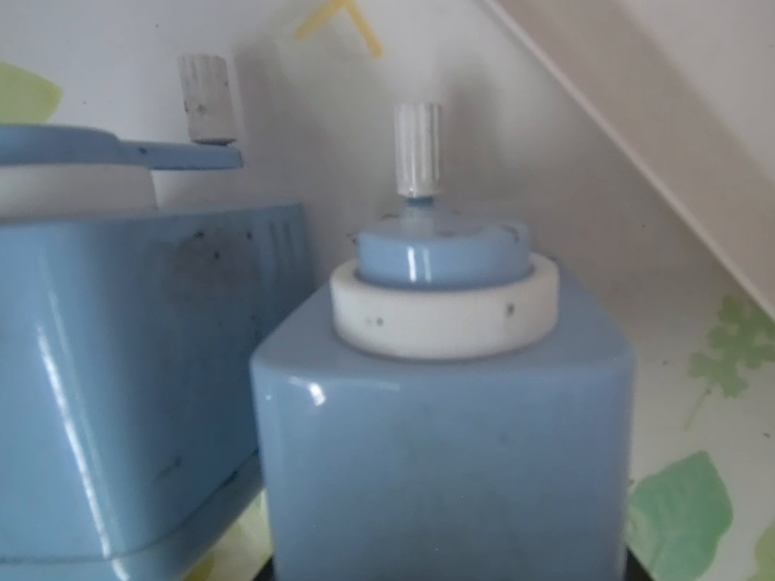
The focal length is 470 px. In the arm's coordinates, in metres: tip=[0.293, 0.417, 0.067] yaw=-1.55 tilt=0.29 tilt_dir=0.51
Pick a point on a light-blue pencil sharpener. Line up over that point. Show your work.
Light-blue pencil sharpener: at (52, 328)
Spot straight below the gripper: (475, 423)
Gap right in the image: about -0.055 m
Gap up in the image: about 0.048 m
Image right, in the arm's axes = (cos(yaw), sin(yaw)) = (cos(-1.55), sin(-1.55)) = (0.021, -1.000)
Image up, in the arm's axes = (-sin(yaw), cos(yaw)) = (1.000, 0.021)
Move = gap right * image right + gap up * image up = -0.055 * (0.021, -1.000) + 0.048 * (1.000, 0.021) = (0.047, 0.056) m
Goal = tip + move = (0.293, 0.417) + (0.047, 0.056) = (0.340, 0.473) m
Distance to move = sqrt(0.047^2 + 0.056^2) = 0.073 m
Lined up to begin with (within 0.02 m)? 0.073 >= 0.02, so no
